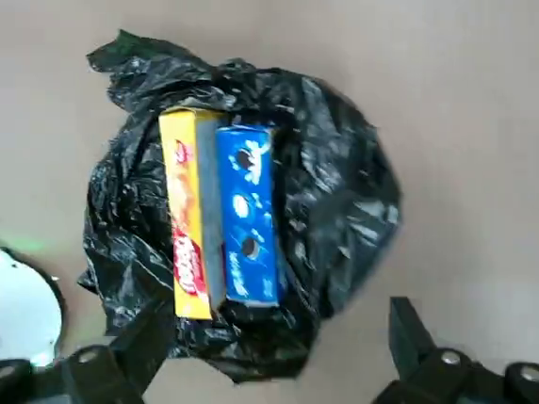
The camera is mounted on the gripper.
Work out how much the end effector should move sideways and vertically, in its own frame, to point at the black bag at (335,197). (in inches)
1.2 in right, 0.9 in up

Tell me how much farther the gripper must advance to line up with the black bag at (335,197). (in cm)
13.0 cm

